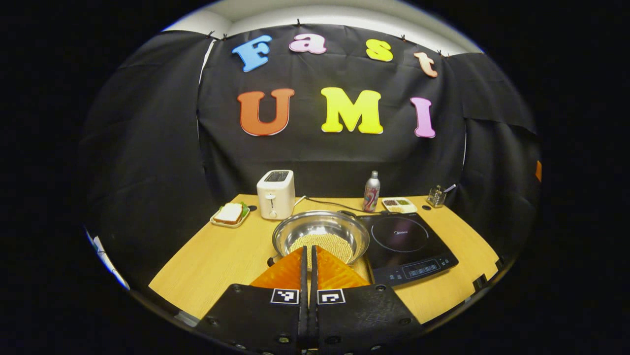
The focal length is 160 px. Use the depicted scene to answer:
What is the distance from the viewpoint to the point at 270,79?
2.107 feet

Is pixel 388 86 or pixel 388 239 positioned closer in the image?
pixel 388 239

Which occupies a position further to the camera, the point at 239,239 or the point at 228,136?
the point at 228,136

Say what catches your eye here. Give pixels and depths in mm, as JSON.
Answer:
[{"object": "slim bottle", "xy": [372, 192], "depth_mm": 574}, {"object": "shiny metal pot", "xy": [320, 237], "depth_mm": 450}, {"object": "small divided dish", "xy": [397, 203], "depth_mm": 611}, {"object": "black induction cooktop", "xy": [406, 242], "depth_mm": 354}, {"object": "little holder", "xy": [436, 196], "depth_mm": 588}, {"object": "white toaster", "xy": [276, 195], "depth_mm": 512}]

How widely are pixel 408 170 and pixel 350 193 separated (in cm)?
39.2

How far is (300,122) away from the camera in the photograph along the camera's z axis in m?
0.736

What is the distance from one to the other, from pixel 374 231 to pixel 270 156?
62.0 centimetres

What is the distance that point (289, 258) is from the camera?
0.114 meters

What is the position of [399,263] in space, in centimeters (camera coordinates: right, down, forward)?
(20.3, 22.0, 28.4)

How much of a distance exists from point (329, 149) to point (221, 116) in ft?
2.031

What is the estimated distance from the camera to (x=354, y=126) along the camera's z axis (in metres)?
0.766

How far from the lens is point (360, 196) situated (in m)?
0.869

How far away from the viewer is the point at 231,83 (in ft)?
2.014

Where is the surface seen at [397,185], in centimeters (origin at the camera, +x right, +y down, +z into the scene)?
(50.3, 2.8, 84.9)

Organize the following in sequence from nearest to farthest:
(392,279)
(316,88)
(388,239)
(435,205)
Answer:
1. (392,279)
2. (388,239)
3. (435,205)
4. (316,88)

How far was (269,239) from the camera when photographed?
442 mm

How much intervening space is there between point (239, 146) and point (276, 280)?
31.59 inches

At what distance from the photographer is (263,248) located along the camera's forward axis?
0.399 m
